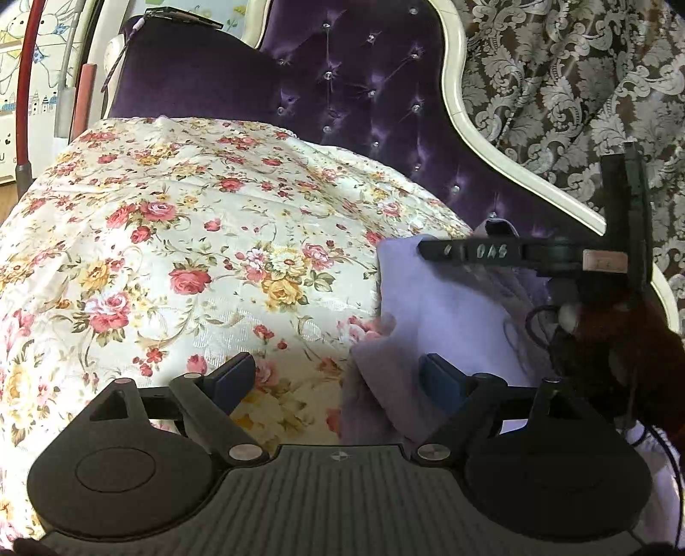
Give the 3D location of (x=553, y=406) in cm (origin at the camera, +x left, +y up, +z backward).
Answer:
(-6.5, -3.6, -7.6)

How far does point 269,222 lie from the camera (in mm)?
228

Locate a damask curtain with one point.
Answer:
(578, 86)

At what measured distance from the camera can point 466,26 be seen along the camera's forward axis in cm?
49.5

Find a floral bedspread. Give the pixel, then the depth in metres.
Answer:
(193, 257), 0.180 metres

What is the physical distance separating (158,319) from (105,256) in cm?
6.2

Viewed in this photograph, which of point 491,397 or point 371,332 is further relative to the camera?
point 371,332

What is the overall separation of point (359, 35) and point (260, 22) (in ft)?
0.680

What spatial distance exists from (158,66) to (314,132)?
35.2 centimetres

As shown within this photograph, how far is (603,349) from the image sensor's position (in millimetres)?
137

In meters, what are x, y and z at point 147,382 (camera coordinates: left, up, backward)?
(0.087, -0.044, -0.122)

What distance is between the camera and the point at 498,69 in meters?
0.472

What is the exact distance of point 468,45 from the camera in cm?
50.6

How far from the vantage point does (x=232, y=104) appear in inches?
18.82

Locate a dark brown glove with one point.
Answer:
(621, 342)

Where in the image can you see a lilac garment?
(454, 308)

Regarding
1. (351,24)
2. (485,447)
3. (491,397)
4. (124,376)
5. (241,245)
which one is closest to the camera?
(485,447)

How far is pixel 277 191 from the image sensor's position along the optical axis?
0.875ft

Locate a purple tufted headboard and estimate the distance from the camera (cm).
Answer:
(364,86), 56.0 cm

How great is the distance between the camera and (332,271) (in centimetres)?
21.4

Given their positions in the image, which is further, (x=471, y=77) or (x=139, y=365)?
(x=471, y=77)

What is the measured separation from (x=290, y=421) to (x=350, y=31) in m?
0.687
